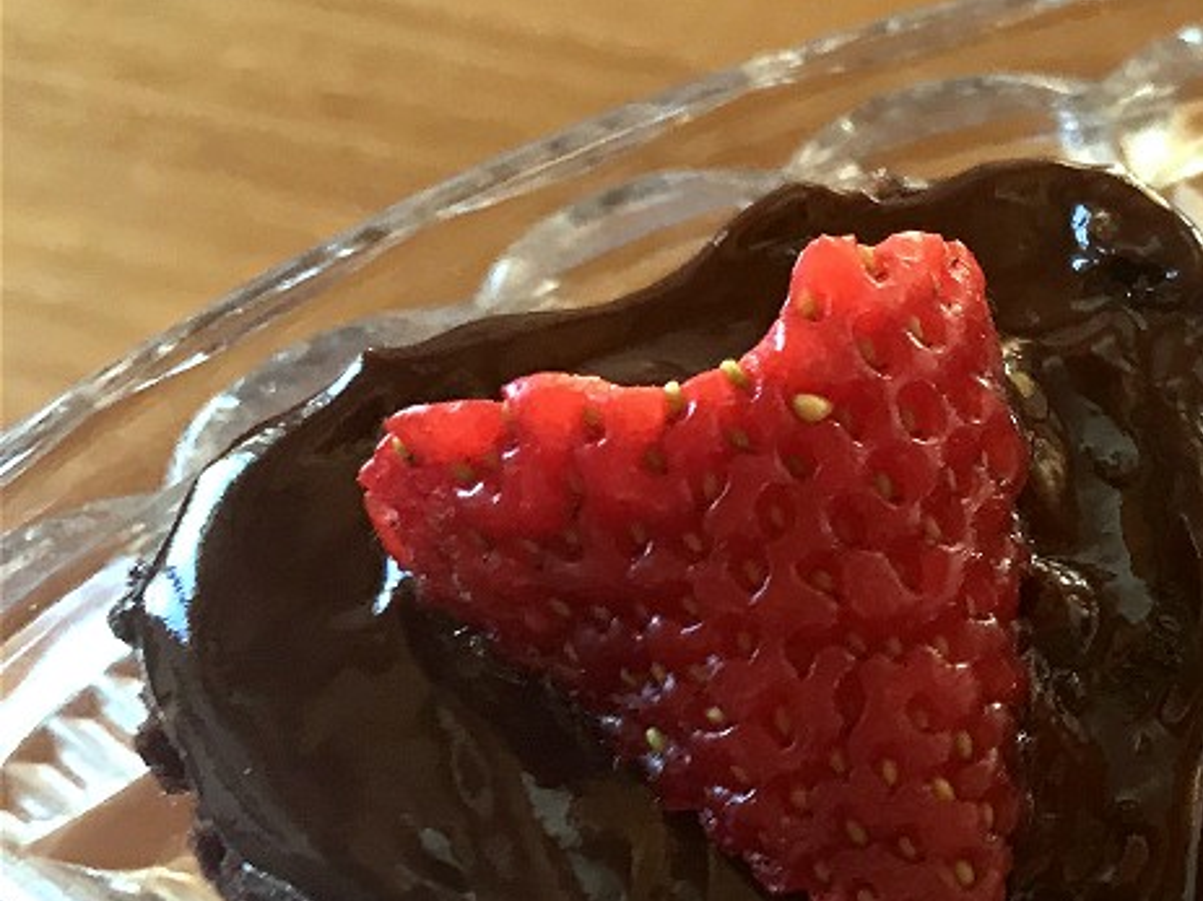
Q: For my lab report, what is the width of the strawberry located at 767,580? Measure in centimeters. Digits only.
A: 3.1
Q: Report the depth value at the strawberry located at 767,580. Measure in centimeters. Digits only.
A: 14.6
